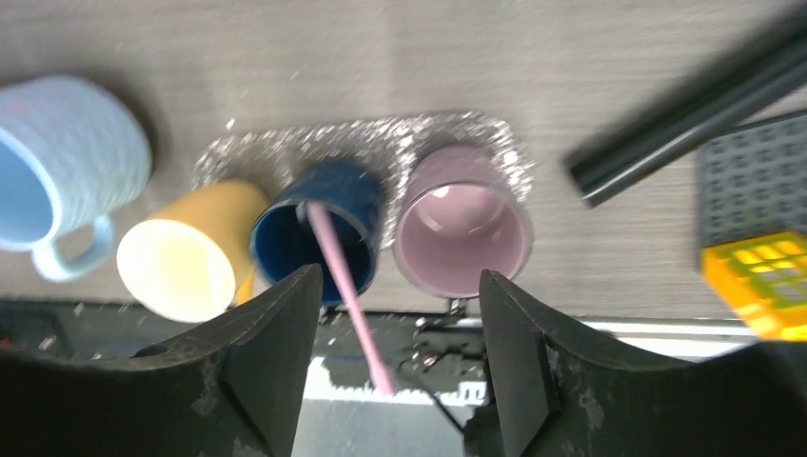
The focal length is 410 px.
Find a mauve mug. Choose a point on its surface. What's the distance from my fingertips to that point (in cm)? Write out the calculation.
Where the fingertips would meet: pixel (397, 276), depth ≈ 14.9 cm
Mauve mug: pixel (463, 235), depth ≈ 35.8 cm
Forward = object depth - fingertip depth = 35.8 - 14.9 = 20.9 cm
Right of the fingertips ≈ 5.3 cm
Down from the fingertips ≈ -1.2 cm
Total distance = sqrt(forward^2 + right^2 + down^2) = sqrt(20.9^2 + 5.3^2 + (-1.2)^2) = 21.6 cm
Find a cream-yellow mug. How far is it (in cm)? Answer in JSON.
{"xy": [186, 267], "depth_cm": 30.8}
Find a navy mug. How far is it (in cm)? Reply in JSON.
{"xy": [334, 185], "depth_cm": 28.9}
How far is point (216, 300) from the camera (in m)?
0.293
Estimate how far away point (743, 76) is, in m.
0.261
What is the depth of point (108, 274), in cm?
42.7
